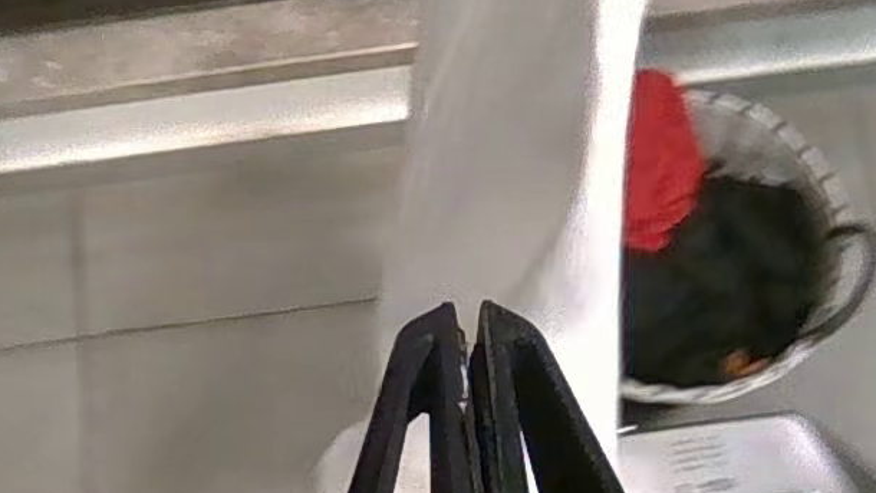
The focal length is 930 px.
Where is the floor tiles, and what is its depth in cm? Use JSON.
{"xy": [152, 421], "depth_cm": 132.9}
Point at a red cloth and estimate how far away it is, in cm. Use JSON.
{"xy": [654, 160], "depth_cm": 98.8}
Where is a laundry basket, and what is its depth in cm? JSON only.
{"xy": [813, 276], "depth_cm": 97.1}
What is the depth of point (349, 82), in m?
1.236
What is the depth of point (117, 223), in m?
1.421
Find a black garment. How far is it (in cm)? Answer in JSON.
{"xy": [727, 289], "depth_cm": 99.8}
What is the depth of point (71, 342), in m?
1.370
